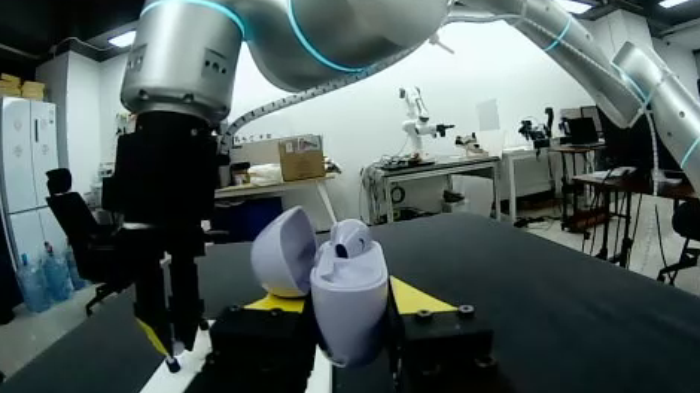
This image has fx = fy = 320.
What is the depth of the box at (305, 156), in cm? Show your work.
True span ≈ 33.1 cm
Opposite edges: (281, 160), (322, 154)
Apparent span = √((322 - 281)² + (160 - 154)²) = 41 px
Depth = focal length · true span / apparent span = 320 · 33.1 / 41 = 258.3 cm
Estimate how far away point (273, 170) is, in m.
2.52
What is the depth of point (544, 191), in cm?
326.0
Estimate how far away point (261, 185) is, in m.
2.44
